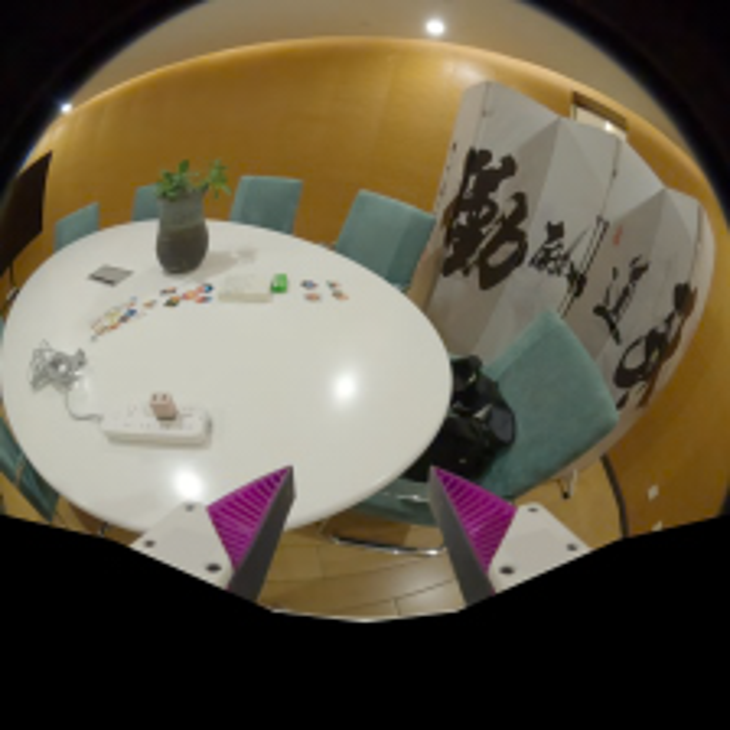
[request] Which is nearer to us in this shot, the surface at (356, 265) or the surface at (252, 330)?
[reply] surface at (252, 330)
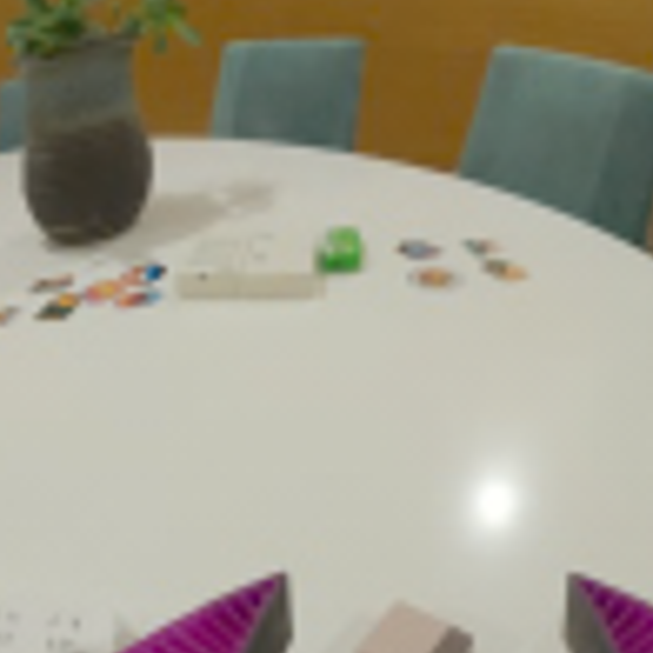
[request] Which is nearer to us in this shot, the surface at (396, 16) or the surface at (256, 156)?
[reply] surface at (256, 156)
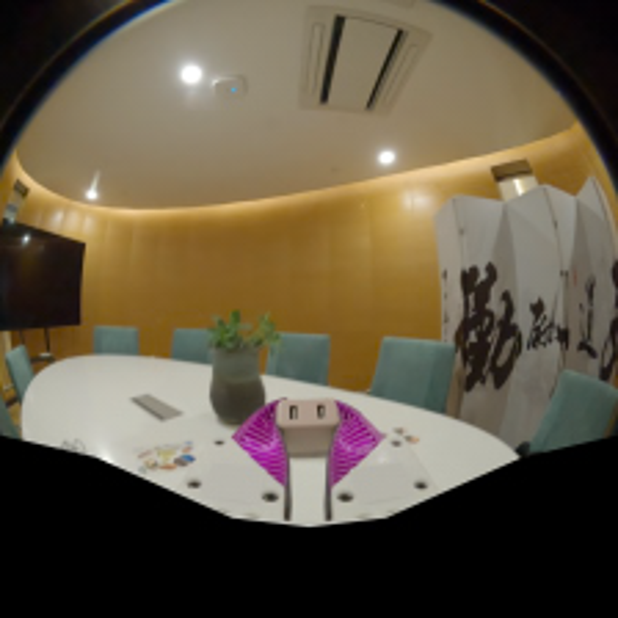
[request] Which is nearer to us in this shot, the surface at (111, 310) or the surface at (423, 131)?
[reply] surface at (423, 131)
